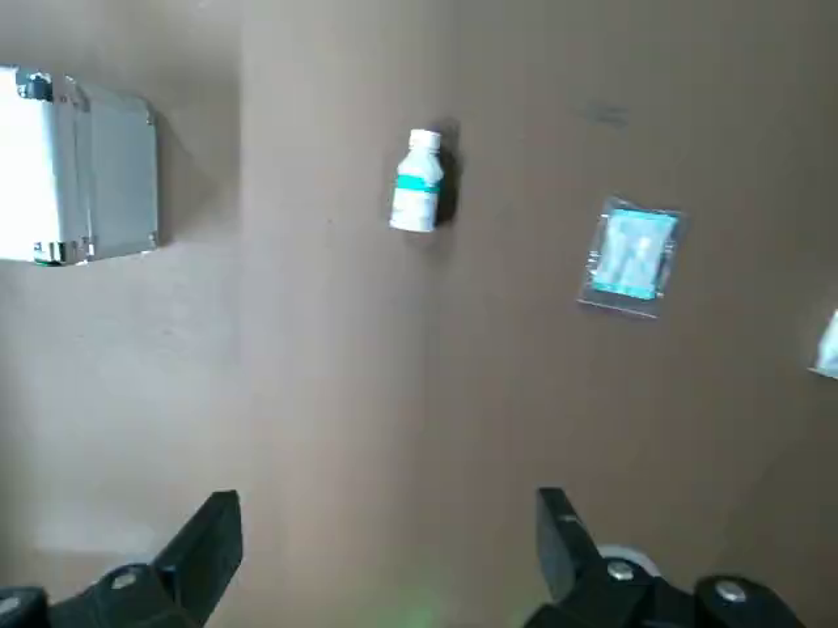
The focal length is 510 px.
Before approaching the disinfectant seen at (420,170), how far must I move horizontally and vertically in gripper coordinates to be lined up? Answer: right 0.007 m, up 0.157 m
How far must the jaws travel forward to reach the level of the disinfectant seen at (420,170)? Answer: 0.366 m
